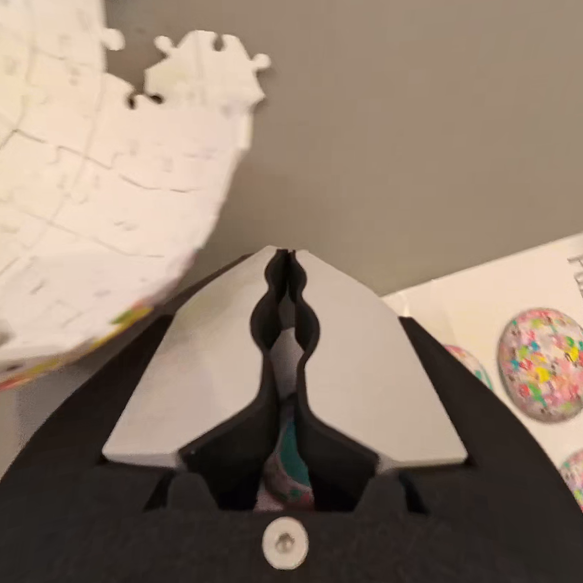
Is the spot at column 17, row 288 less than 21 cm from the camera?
yes
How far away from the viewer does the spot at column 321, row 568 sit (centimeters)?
4.8 cm or so.
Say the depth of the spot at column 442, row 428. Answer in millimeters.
It's about 69 mm away.
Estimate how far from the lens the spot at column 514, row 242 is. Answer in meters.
Roughly 0.159 m from the viewpoint.
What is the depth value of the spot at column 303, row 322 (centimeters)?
Roughly 10.4 cm from the viewpoint.
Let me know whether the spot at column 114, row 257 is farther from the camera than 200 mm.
no
